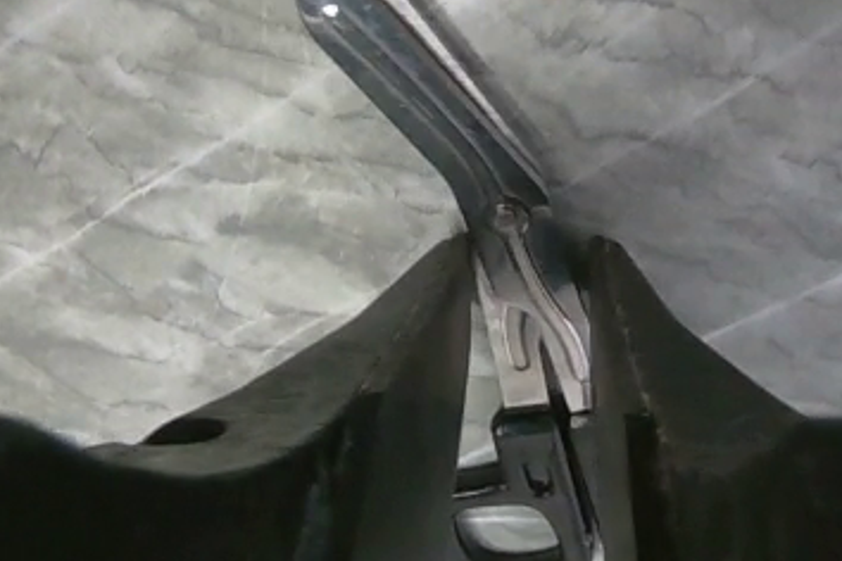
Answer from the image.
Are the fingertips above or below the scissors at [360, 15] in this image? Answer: In the image, the fingertips are below the scissors at [360, 15].
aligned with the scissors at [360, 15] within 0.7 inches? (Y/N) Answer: N
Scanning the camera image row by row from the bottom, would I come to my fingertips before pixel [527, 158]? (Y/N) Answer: Y.
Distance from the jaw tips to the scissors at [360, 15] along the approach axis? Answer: 0.013 meters ahead.
